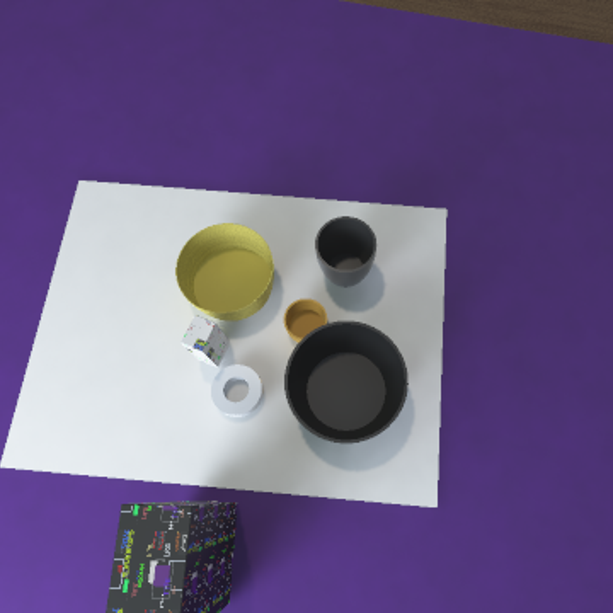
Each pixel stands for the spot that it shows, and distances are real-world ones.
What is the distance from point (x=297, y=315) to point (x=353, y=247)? 120 millimetres
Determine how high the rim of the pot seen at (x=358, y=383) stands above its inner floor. 68 millimetres
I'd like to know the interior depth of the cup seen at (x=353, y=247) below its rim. 80 millimetres
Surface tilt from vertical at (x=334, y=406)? 90°
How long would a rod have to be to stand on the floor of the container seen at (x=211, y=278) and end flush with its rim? 56 millimetres
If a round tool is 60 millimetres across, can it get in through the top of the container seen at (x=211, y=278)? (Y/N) Y
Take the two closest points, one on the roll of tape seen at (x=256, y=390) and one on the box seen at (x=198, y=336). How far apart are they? 11 millimetres
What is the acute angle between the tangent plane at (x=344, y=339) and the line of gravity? 16°
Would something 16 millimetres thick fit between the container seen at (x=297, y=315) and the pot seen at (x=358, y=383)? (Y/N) N
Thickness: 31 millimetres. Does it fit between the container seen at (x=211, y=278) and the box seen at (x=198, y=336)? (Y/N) N
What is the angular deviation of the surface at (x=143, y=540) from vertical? 90°
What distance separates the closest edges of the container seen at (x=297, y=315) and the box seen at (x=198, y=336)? 74 millimetres
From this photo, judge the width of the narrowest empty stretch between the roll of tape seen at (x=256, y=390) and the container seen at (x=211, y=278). 60 millimetres
